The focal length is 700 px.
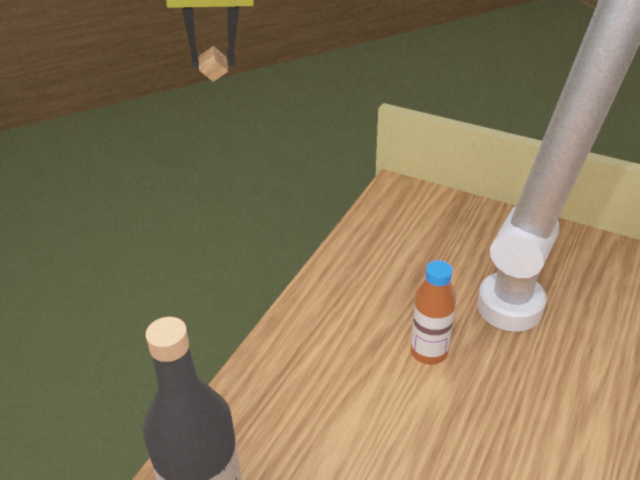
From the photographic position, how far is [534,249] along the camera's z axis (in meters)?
0.83

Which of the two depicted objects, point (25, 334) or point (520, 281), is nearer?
point (520, 281)

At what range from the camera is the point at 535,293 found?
924 millimetres

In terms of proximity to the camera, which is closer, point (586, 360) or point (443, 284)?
point (443, 284)

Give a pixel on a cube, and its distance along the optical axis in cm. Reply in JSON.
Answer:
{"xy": [213, 63], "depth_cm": 94.1}

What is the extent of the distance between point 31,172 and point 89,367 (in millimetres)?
1044

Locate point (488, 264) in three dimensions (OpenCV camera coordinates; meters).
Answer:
(0.247, 0.036, 1.021)

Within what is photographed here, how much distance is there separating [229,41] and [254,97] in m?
2.15

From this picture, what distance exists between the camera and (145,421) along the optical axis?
0.59m

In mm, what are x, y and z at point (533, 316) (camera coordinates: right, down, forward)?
(277, 99, 903)

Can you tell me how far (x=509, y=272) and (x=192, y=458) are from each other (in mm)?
471

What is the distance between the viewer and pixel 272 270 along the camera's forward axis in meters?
2.18

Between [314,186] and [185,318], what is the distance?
74.4 cm

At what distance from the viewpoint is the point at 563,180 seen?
77.1 centimetres

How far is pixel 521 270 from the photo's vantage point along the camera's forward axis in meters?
0.85

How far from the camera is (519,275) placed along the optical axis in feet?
2.82

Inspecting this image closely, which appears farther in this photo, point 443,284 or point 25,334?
point 25,334

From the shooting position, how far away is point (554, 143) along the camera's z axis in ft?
2.46
